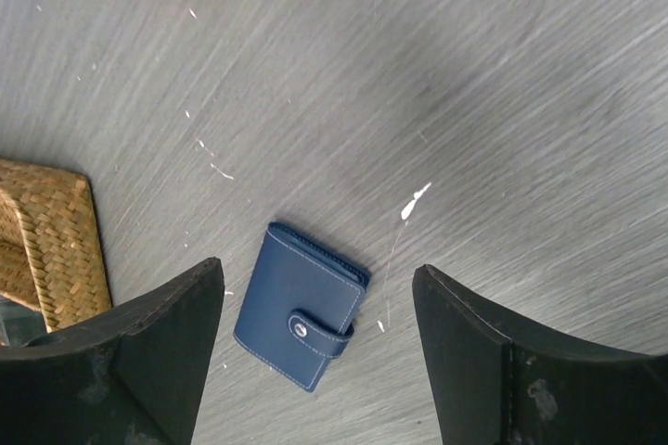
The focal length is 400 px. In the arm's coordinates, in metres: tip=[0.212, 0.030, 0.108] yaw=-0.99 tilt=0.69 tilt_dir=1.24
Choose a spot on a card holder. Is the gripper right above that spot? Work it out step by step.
Card holder: at (308, 285)
Going straight down, the gripper lands at: (398, 201)
Offset right in the picture ≈ -0.051 m
Offset up in the picture ≈ -0.059 m
Picture right, in the arm's axes = (cos(yaw), sin(yaw)) = (cos(-0.99), sin(-0.99)) = (0.549, -0.836)
Picture up, in the arm's axes = (-sin(yaw), cos(yaw)) = (0.836, 0.549)
Move = offset right · picture right + offset up · picture up = -0.051 · (0.549, -0.836) + (-0.059) · (0.836, 0.549) = (-0.077, 0.010) m
Goal = tip + move = (0.212, 0.030) + (-0.077, 0.010) = (0.135, 0.040) m
Length of the move = √((-0.077)² + 0.010²) = 0.078 m
Lined up (within 0.02 m)? 0.078 ≥ 0.02, so no
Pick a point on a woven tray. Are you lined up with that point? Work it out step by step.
Woven tray: at (7, 250)
Going straight down, the gripper lands at: (398, 201)
Offset right in the picture ≈ -0.403 m
Offset up in the picture ≈ -0.103 m
Picture right, in the arm's axes = (cos(yaw), sin(yaw)) = (cos(-0.99), sin(-0.99)) = (0.549, -0.836)
Picture up, in the arm's axes = (-sin(yaw), cos(yaw)) = (0.836, 0.549)
Move = offset right · picture right + offset up · picture up = -0.403 · (0.549, -0.836) + (-0.103) · (0.836, 0.549) = (-0.307, 0.280) m
Goal = tip + move = (0.212, 0.030) + (-0.307, 0.280) = (-0.095, 0.310) m
Length of the move = √((-0.307)² + 0.280²) = 0.416 m
Lined up (within 0.02 m)? 0.416 ≥ 0.02, so no
